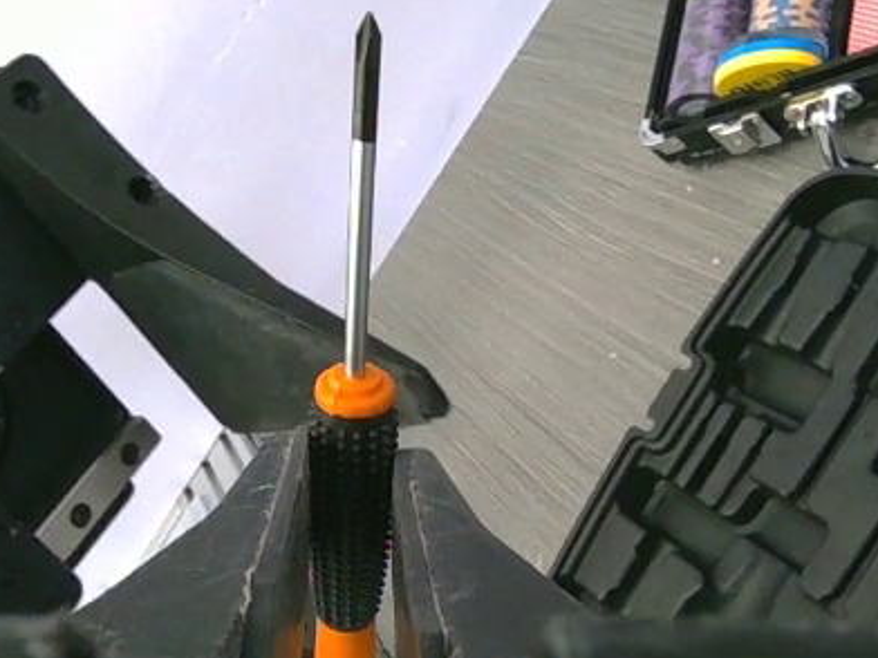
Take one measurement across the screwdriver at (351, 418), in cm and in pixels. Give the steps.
Actual size ≈ 1.1 cm
Edges: (315, 417), (395, 421)
Size in the image = √((395 − 315)² + (421 − 417)²) = 80 px
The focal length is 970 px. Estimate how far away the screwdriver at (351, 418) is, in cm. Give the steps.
Distance from the camera = focal length × actual size ÷ size in the image = 970 × 1.1 ÷ 80 = 13.3 cm
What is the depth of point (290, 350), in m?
0.20
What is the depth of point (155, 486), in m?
0.85
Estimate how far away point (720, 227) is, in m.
0.51
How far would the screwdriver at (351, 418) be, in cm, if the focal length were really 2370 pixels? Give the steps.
Distance from the camera = focal length × actual size ÷ size in the image = 2370 × 1.1 ÷ 80 = 32.6 cm
